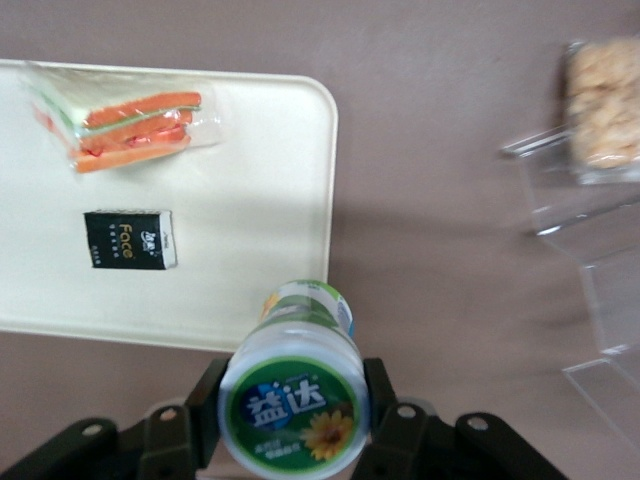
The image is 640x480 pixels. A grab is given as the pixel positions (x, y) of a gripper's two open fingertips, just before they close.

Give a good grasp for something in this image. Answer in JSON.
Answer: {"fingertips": [[133, 198], [141, 271]]}

